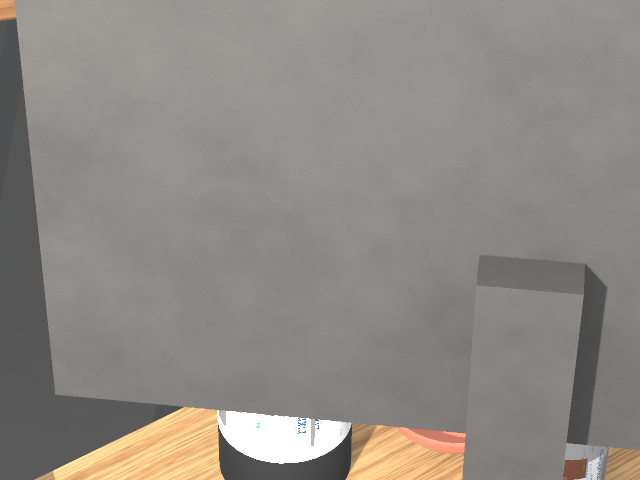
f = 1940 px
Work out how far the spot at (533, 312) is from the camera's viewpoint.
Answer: about 100.3 centimeters
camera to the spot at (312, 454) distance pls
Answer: about 123.4 centimeters
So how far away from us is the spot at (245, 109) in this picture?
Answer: about 98.1 centimeters
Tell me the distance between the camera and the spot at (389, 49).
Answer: about 94.8 centimeters
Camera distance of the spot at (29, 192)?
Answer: about 254.3 centimeters
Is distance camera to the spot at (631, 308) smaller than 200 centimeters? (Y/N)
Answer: Y
